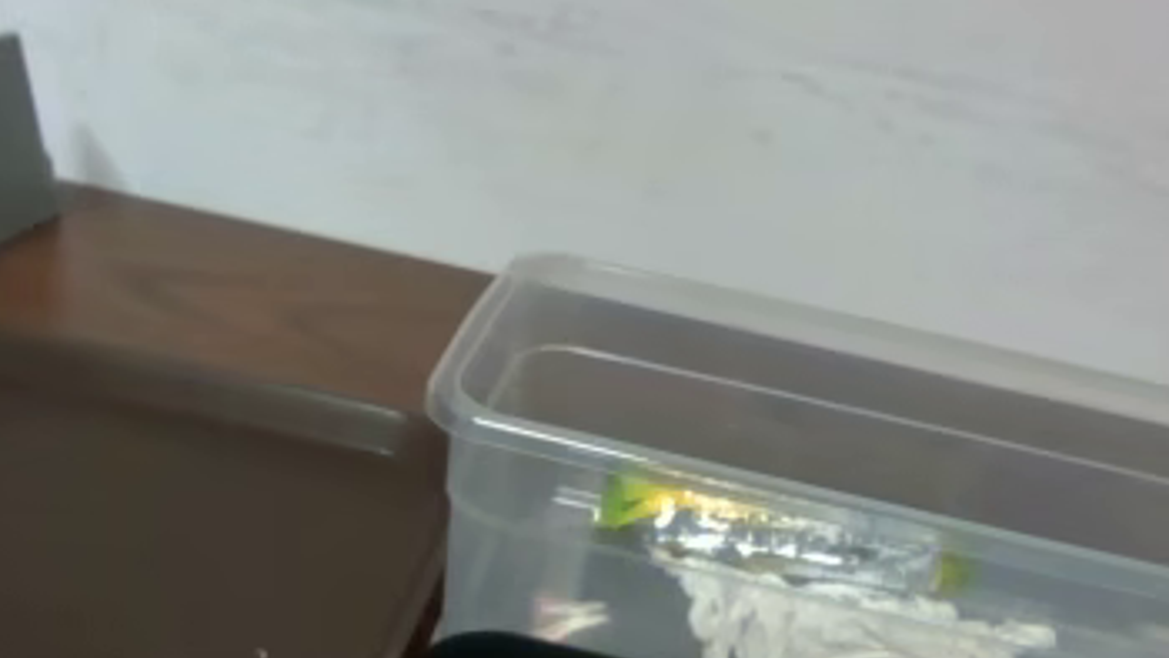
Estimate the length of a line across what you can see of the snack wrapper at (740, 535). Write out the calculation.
Physical size ~ 10.3 cm
Opposite edges: (598, 505), (967, 585)
Size in pixels = sqrt((967 - 598)**2 + (585 - 505)**2) = 378 px
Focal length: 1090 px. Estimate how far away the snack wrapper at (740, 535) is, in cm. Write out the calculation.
Distance = focal length * physical size / size in pixels = 1090 * 10.3 / 378 = 29.7 cm
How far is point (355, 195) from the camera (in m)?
0.614
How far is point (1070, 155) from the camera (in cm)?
53.9
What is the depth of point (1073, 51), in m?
0.517
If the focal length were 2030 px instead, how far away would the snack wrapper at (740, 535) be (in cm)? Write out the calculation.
Distance = focal length * physical size / size in pixels = 2030 * 10.3 / 378 = 55.3 cm
